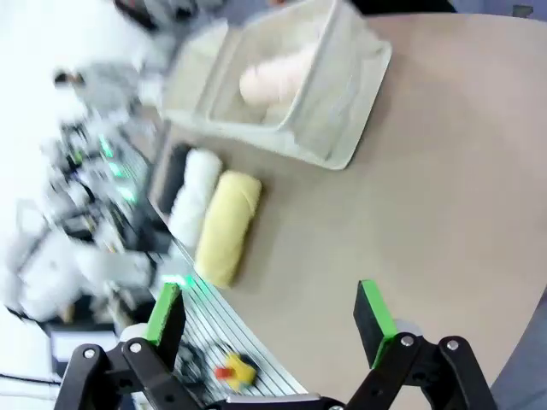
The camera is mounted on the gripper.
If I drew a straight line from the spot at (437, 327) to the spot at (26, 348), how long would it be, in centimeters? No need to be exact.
approximately 317 cm

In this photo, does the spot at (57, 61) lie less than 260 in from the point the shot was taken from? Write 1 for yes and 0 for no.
1

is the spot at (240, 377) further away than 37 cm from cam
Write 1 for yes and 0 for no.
1

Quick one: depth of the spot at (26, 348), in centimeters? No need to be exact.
approximately 197 cm

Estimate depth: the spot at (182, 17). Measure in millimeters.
approximately 2120 mm

